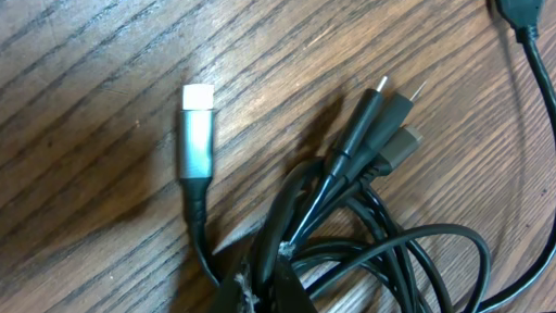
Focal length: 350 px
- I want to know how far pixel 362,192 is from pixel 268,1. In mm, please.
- Close to 74 millimeters.
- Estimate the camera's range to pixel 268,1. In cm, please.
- About 11.2 centimeters from the camera.
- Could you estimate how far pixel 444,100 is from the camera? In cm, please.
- It's 15.5 centimeters away.
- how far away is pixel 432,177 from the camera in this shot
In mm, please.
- It's 161 millimeters away.
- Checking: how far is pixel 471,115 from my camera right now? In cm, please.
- 16.5 centimeters, roughly.
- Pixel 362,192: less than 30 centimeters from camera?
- Yep.
